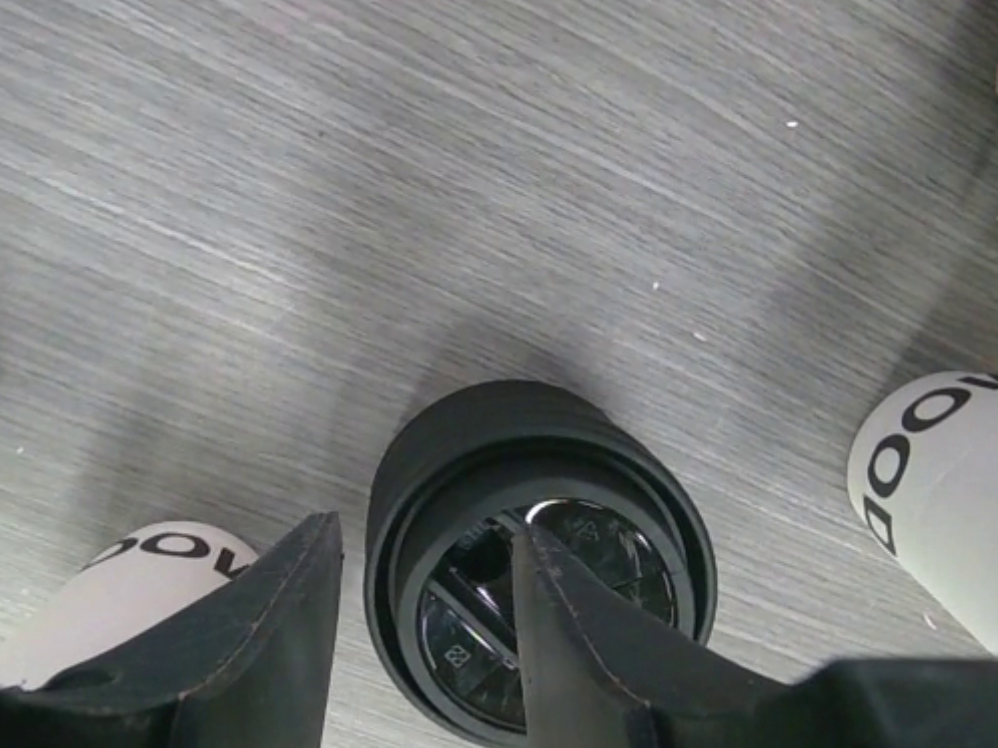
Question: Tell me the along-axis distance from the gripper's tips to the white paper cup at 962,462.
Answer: 4.8 centimeters

